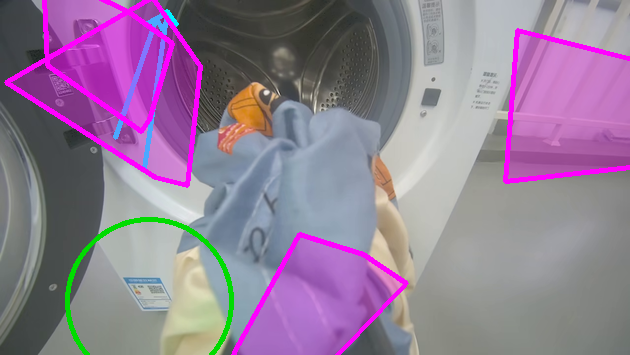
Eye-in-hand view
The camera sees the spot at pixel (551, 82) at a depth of 1.267m.
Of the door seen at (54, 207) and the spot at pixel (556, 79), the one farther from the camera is the spot at pixel (556, 79).
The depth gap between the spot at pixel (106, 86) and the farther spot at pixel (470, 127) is 0.067m.
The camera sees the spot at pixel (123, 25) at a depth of 0.241m.
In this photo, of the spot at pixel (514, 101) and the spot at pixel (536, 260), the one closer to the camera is the spot at pixel (536, 260).
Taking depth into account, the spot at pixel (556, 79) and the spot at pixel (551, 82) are 0.029m apart.
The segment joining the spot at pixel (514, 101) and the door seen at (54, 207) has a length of 1.799m.
